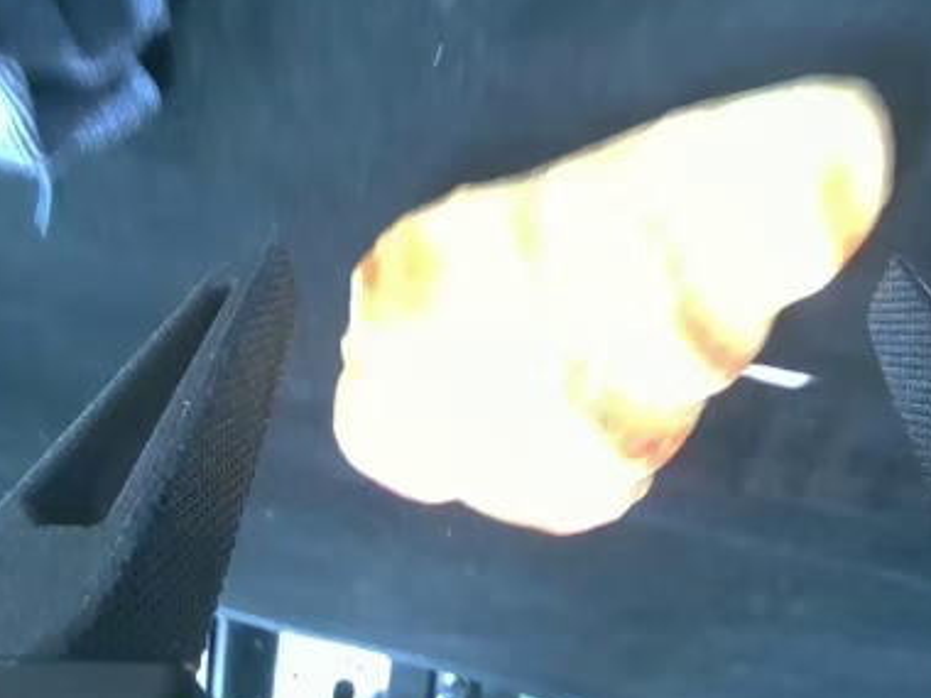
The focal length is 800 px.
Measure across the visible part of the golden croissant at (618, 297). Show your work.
Physical span ≈ 6.7 cm
Edges: (569, 157), (674, 452)
Apparent span = √((674 − 569)² + (452 − 157)²) = 313 px
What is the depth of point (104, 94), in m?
0.16
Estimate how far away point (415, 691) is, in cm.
41.3
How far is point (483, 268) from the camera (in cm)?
15.6
